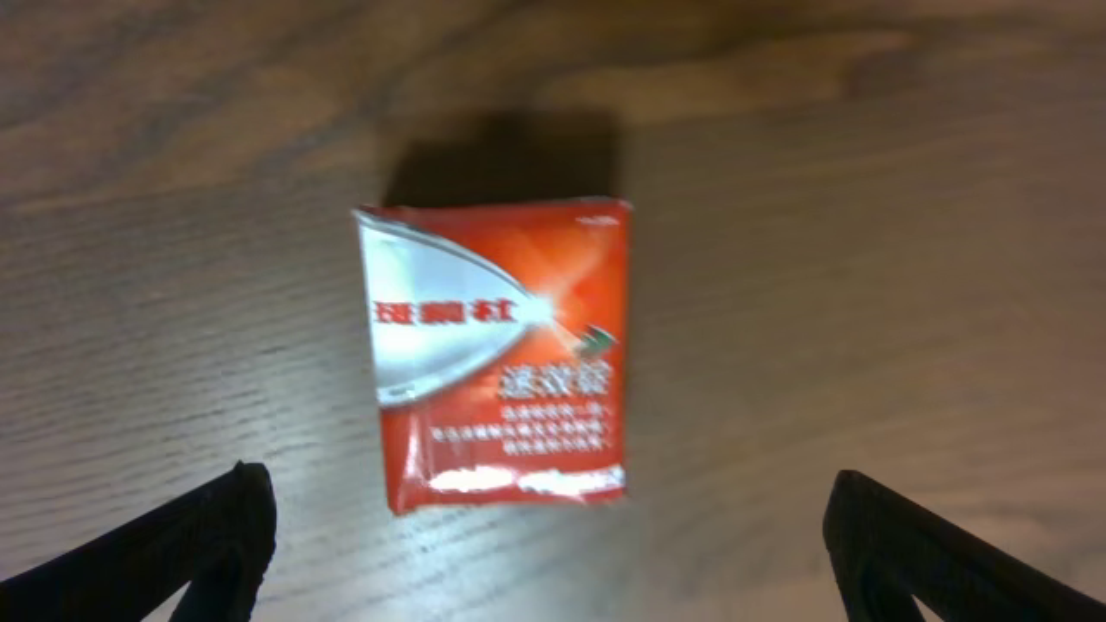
the packet at column 496, row 277_width (cm) = 6.7
